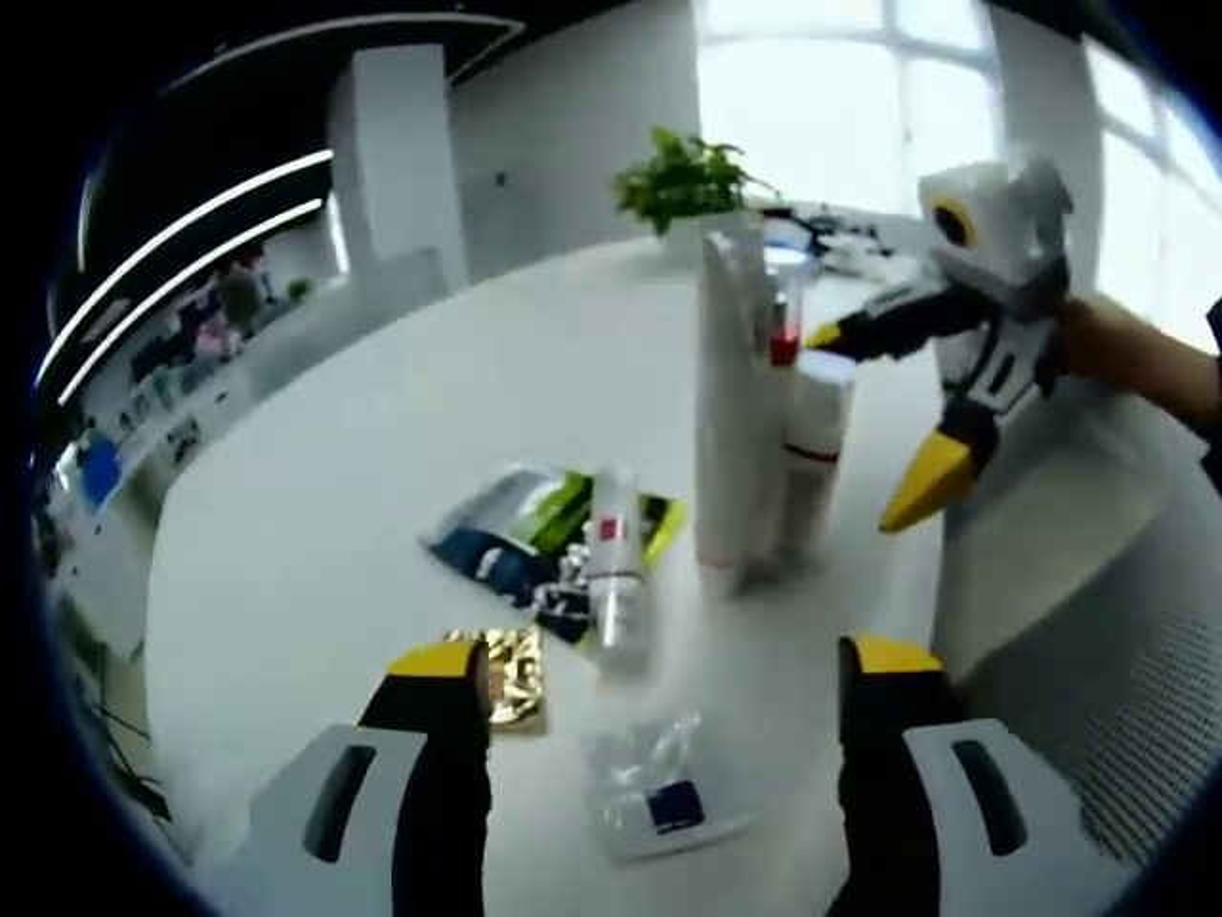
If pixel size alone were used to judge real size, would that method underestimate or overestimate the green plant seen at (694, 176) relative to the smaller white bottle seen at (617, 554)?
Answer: underestimate
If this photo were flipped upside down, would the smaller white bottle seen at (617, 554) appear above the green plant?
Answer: yes
